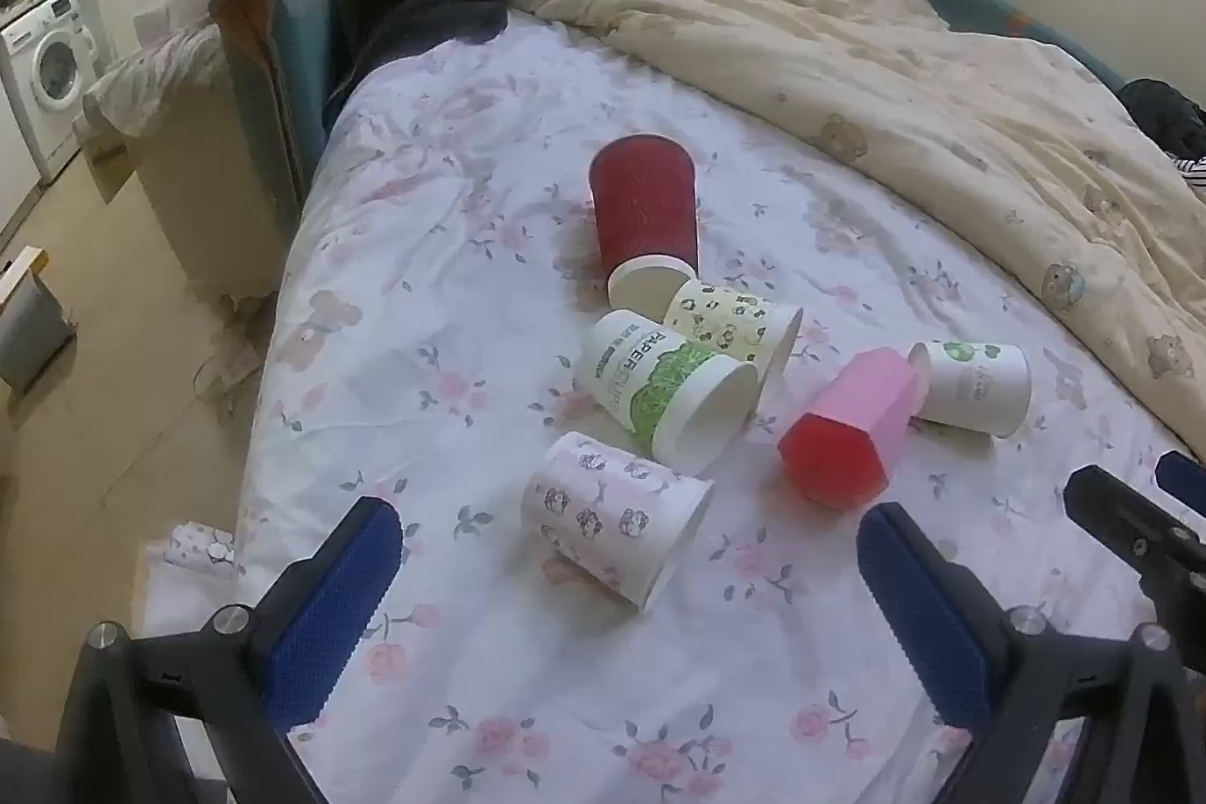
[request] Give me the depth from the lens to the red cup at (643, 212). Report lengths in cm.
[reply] 36.3
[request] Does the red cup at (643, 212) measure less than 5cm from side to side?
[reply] No
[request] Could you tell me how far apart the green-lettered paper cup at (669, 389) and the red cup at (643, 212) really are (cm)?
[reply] 15.3
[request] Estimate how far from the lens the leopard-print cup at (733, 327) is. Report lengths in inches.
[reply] 12.0
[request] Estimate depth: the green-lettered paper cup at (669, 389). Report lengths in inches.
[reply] 10.3
